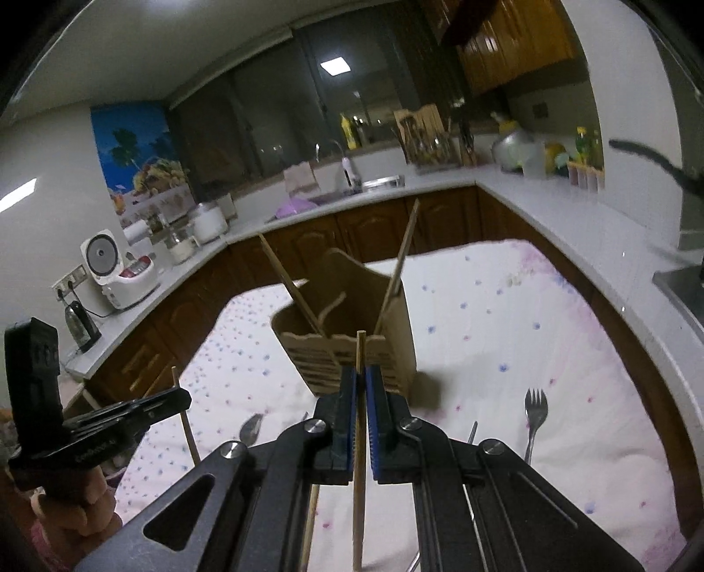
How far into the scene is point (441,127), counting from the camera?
Roughly 1316 mm
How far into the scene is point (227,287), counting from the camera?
Roughly 1464 mm
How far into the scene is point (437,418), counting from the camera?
Roughly 286 mm
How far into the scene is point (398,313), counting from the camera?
Roughly 278 mm
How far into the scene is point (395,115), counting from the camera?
Roughly 1360 mm
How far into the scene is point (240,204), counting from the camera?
Roughly 1911 mm
